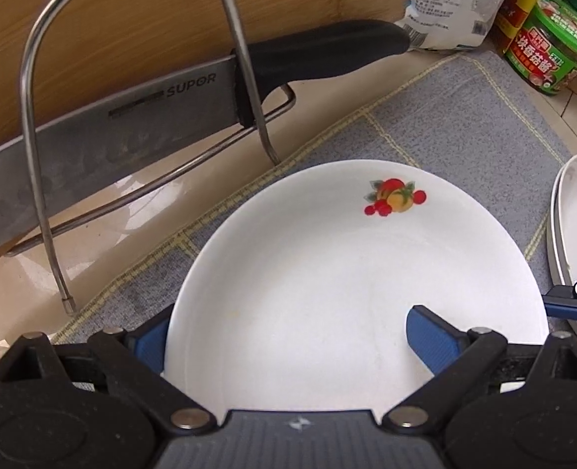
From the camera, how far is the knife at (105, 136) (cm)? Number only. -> 12.0
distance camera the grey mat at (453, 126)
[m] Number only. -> 0.254
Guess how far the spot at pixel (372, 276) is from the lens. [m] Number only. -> 0.164
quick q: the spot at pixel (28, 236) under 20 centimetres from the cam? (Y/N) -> Y.
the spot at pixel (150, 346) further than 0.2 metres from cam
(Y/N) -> N.
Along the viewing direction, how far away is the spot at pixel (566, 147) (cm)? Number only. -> 27.7
